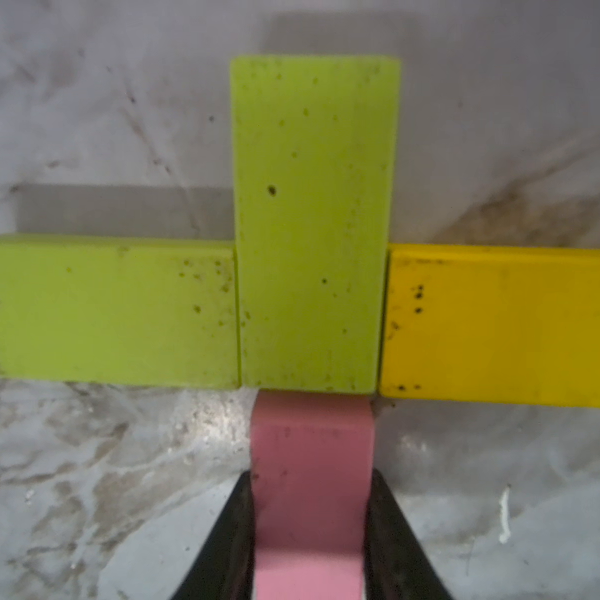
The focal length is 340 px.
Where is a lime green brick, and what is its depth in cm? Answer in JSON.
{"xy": [313, 107], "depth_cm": 5.9}
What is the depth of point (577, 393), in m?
0.070
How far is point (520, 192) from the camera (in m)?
0.073
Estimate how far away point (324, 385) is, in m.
0.073
